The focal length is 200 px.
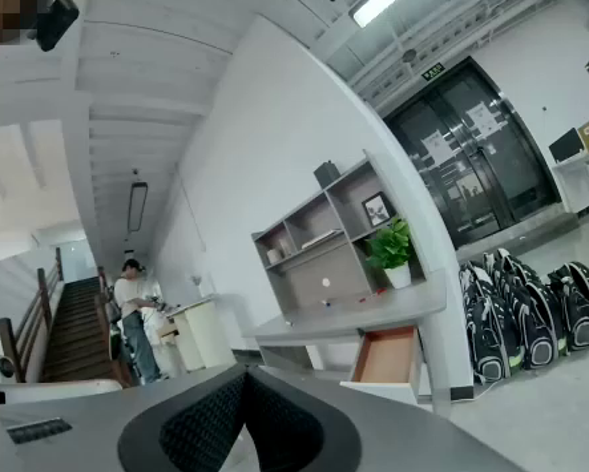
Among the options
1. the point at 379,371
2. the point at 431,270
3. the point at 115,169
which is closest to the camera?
the point at 379,371

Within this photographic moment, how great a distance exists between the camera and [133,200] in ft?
6.651

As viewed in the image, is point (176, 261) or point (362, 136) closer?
point (362, 136)

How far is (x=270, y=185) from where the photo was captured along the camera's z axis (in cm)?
138.2

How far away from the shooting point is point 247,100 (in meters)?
1.395

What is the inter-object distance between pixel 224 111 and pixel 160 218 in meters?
2.387

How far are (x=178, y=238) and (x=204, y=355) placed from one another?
1.748m

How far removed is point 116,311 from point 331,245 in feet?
7.577

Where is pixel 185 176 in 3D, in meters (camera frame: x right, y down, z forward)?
(-1.291, -0.767, 2.187)

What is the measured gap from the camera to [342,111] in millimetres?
1005

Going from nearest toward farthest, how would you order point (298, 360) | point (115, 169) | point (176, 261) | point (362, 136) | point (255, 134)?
point (362, 136)
point (298, 360)
point (255, 134)
point (115, 169)
point (176, 261)

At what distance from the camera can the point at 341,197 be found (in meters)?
1.064

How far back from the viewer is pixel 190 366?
69.12 inches

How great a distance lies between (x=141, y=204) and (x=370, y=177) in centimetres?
266.1

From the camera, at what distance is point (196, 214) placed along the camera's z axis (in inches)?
83.26

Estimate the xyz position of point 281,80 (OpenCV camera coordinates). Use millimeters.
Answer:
(-42, -1033, 1190)

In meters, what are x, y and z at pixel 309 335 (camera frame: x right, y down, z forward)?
(0.072, 0.405, 0.776)

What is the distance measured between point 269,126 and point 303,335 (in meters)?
1.294

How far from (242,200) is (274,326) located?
1.011 metres

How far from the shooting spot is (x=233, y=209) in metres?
1.677

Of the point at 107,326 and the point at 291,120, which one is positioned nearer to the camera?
the point at 291,120

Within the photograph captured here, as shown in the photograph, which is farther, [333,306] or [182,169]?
[182,169]

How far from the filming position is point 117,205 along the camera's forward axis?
2.329 m
